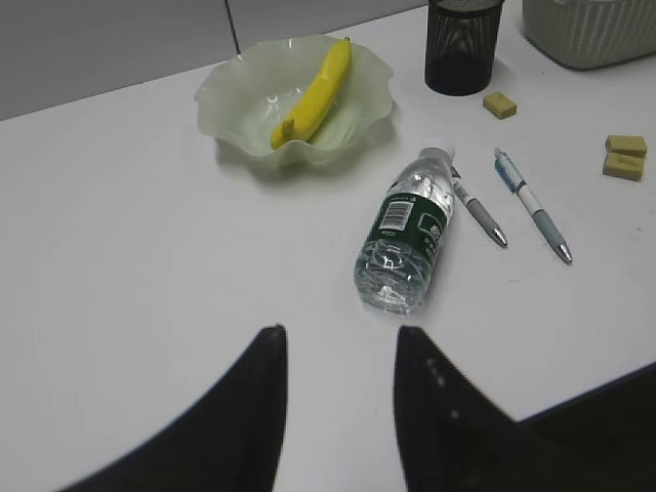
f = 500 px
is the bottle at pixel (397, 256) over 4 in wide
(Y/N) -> N.
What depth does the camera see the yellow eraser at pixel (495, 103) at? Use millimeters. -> About 557 mm.
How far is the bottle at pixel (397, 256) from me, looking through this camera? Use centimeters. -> That's 37.4 cm.
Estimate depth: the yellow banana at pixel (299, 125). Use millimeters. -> It's roughly 523 mm from the lens.
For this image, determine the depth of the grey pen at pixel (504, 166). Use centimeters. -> Its depth is about 49.3 cm.
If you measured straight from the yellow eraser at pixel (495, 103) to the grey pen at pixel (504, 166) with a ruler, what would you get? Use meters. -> Somewhere around 0.101 m.
